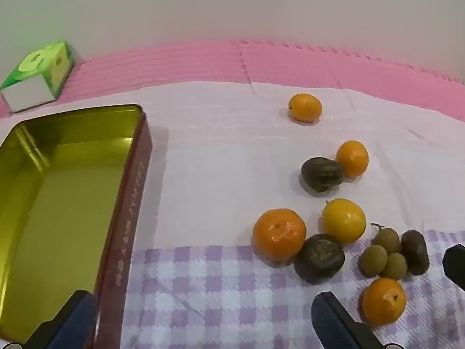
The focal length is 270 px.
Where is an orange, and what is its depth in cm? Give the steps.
Pixel: (278, 230)
Edge pixels: (264, 257), (293, 211)
Apparent size = sqrt((293 - 264)^2 + (257 - 211)^2) = 54 px
True size: about 4.2 cm
Depth = focal length * true size / apparent size = 270 * 4.2 / 54 = 21.0 cm
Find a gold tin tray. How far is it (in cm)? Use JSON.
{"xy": [48, 226], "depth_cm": 24.1}
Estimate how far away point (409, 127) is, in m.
0.300
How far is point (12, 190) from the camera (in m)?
0.256
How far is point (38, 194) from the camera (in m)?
0.263
